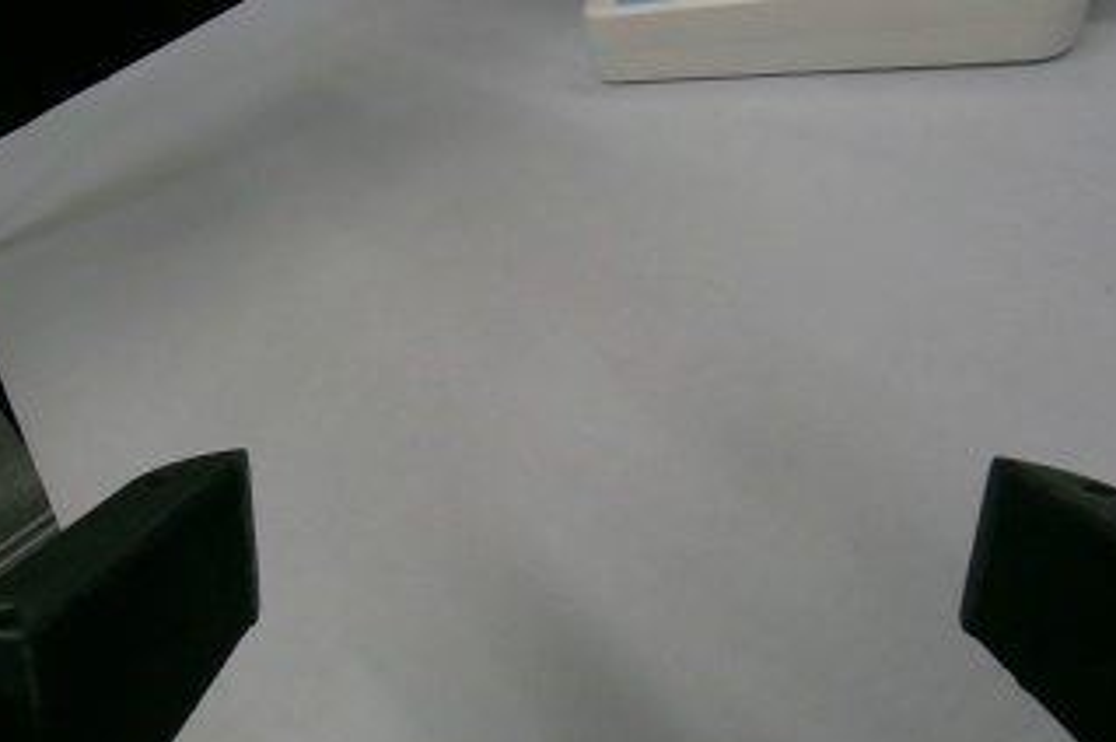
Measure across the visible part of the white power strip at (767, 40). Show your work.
Physical size ≈ 15.8 cm
Endpoints: (592, 40), (1075, 40)
Size in the image = 1075 − 592 = 483 px
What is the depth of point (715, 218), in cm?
23.6
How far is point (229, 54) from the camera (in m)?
0.48
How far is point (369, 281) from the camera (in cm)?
27.1
